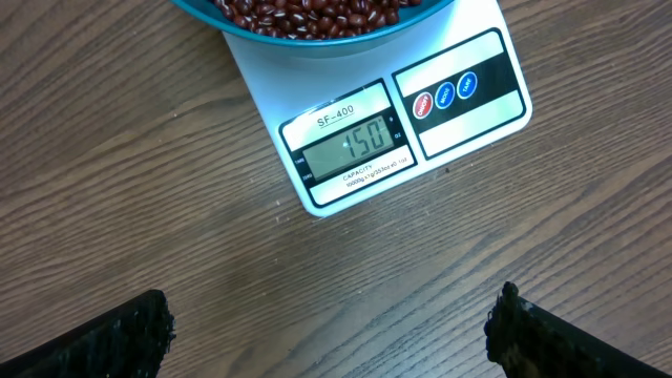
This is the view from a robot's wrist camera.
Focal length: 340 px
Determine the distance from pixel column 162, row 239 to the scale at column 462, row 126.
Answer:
Roughly 206 mm
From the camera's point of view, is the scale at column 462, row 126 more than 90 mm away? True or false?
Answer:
True
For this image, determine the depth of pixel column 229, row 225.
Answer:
Roughly 225 mm
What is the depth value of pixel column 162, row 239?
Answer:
Roughly 225 mm
